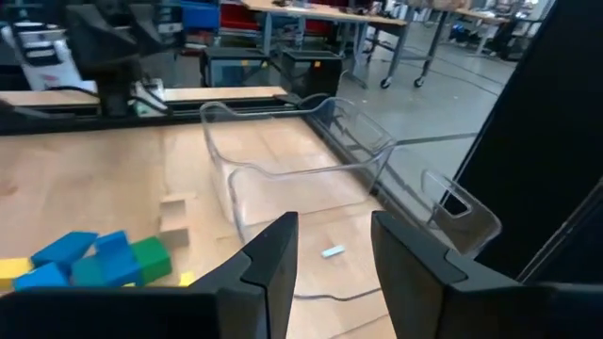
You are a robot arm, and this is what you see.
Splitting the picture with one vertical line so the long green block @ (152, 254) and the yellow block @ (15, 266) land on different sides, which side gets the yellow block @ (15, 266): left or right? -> Left
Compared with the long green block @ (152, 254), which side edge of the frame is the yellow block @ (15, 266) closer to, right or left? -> Left
